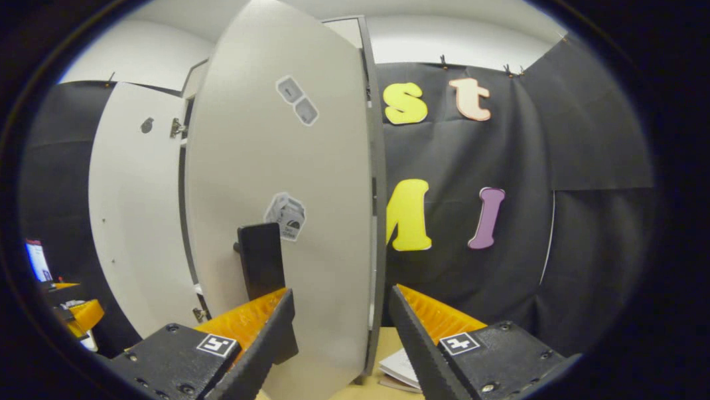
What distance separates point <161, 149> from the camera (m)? 0.332 m
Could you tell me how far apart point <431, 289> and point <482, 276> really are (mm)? 252 mm
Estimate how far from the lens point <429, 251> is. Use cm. 83.6 cm
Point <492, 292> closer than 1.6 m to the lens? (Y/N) Y
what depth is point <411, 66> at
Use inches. 31.6 in
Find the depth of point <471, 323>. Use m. 0.081 m
